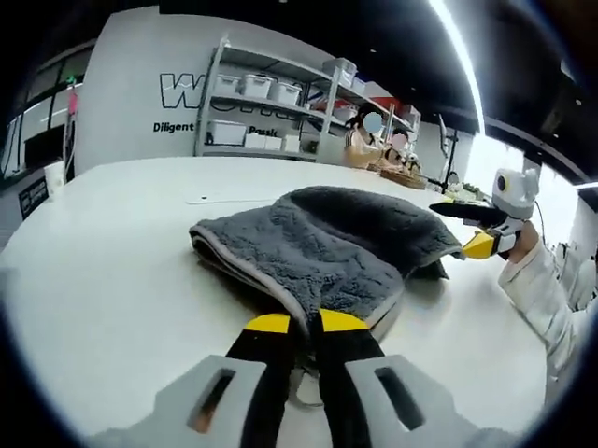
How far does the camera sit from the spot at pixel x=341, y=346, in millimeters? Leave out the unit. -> 74
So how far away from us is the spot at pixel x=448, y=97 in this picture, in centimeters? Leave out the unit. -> 282.7
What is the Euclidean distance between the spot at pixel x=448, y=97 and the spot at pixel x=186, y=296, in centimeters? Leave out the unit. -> 523.3
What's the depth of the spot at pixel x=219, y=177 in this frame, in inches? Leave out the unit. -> 18.8
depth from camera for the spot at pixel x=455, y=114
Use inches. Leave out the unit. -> 134.8
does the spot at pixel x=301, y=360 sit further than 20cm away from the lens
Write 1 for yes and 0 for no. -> 0
